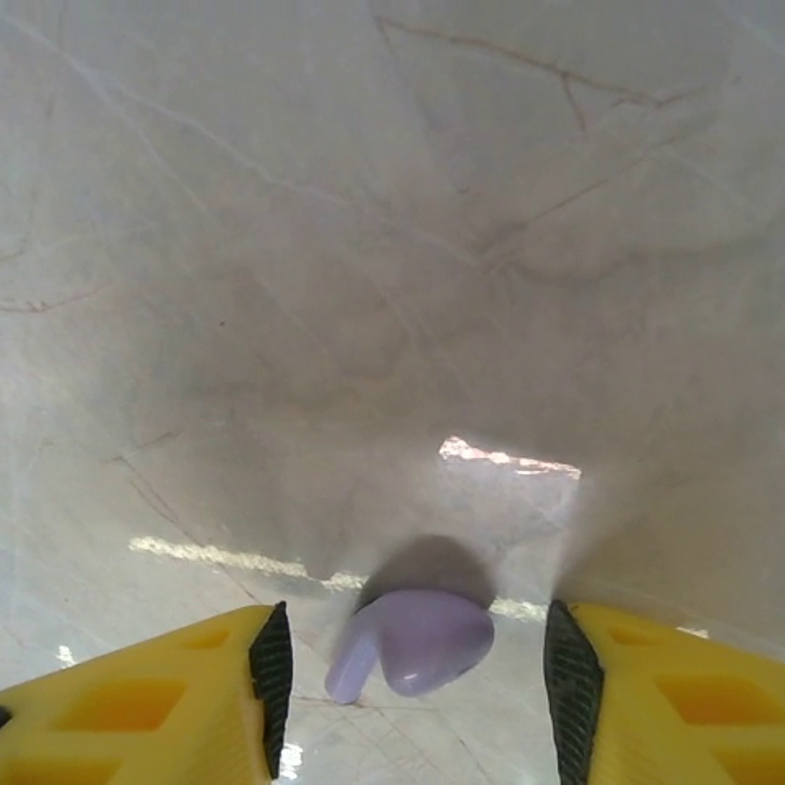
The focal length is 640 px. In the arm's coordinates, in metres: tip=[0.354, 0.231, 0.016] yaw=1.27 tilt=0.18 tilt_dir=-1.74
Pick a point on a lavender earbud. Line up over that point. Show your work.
Lavender earbud: at (411, 641)
Spot straight below the gripper: (416, 637)
Error right in the image: about 0.000 m
Error up in the image: about 0.003 m
Image right, in the arm's axes = (cos(yaw), sin(yaw)) = (cos(1.27), sin(1.27)) = (0.296, 0.955)
Image up, in the arm's axes = (-sin(yaw), cos(yaw)) = (-0.955, 0.296)
Move = error right * image right + error up * image up = 0.000 * (0.296, 0.955) + 0.003 * (-0.955, 0.296) = (-0.003, 0.001) m
Target = tip + move = (0.354, 0.231) + (-0.003, 0.001) = (0.351, 0.232) m
Distance to move = sqrt((-0.003)^2 + 0.001^2) = 0.003 m
Already lined up (within 0.02 m)? 0.003 < 0.02, so yes
